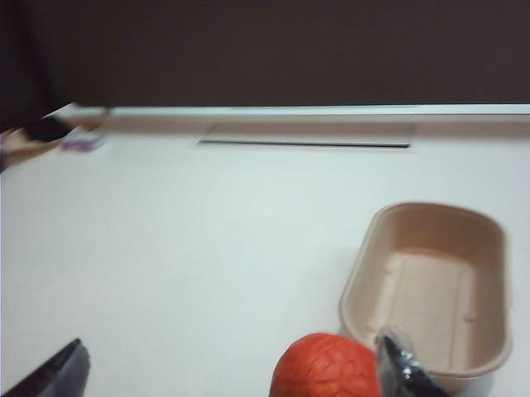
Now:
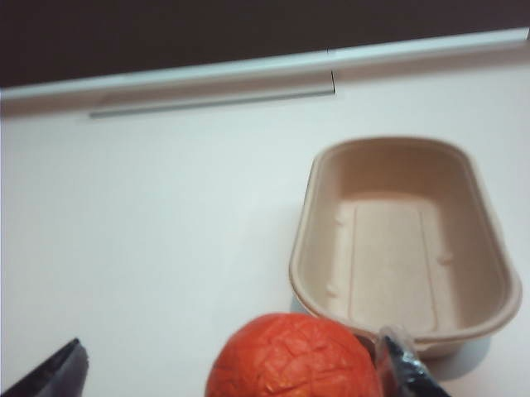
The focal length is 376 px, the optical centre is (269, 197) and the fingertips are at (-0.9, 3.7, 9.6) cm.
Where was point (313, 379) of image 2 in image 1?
[344, 379]
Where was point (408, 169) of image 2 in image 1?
[455, 235]
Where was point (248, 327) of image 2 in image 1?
[305, 339]
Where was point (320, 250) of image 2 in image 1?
[366, 292]
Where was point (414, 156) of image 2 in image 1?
[462, 225]
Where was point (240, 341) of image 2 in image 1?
[299, 347]
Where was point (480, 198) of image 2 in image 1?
[504, 271]
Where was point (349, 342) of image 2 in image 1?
[372, 361]
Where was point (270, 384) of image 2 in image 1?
[316, 376]
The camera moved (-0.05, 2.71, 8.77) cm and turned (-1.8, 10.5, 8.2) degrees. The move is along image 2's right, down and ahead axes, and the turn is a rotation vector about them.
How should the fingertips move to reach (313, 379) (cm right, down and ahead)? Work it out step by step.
In image 1: (344, 379)
Lens distortion: small
Corrected for the turn = (344, 379) rotated by (1.8, -10.5, -8.2) degrees = (297, 353)
Shift in y = 353 - 379 = -26 px
Pixels from centre = 353 - 197 = 156 px
Depth = (focal length · move down - pixels from centre · move ahead) / shift = (376 · 2.71 - 156 · 8.77) / (-26) = (1018.96 - 1368.12) / (-26) = -349.16 / (-26) = 13.4 cm
Right of the camera = (x - centre x) · depth / focal length = (313 - 269) · 13.4 / 376 = 1.6 cm
Down from the camera = (y - centre y) · depth / focal length = (379 - 197) · 13.4 / 376 = 6.5 cm
From the fingertips = (right, down, depth) - fingertips = (1.6, 6.5, 13.4) - (-0.9, 3.7, 9.6) = (2.5, 2.8, 3.8) cm
Is that point where the fingertips would close? no
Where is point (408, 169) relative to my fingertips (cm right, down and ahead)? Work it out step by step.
In image 1: (455, 235)
Lens distortion: small
Corrected for the turn = (455, 235) rotated by (1.8, -10.5, -8.2) degrees = (378, 201)
Shift in y = 201 - 169 = 32 px
Pixels from centre = 201 - 197 = 4 px
Depth = (focal length · move down - pixels from centre · move ahead) / shift = (376 · 2.71 - 4 · 8.77) / 32 = (1018.96 - 35.08) / 32 = 983.88 / 32 = 30.7 cm
Right of the camera = (x - centre x) · depth / focal length = (408 - 269) · 30.7 / 376 = 11.3 cm
Down from the camera = (y - centre y) · depth / focal length = (169 - 197) · 30.7 / 376 = -2.3 cm
From the fingertips = (right, down, depth) - fingertips = (11.3, -2.3, 30.7) - (-0.9, 3.7, 9.6) = (12.2, -6.0, 21.1) cm
Is that point where the fingertips would close? no
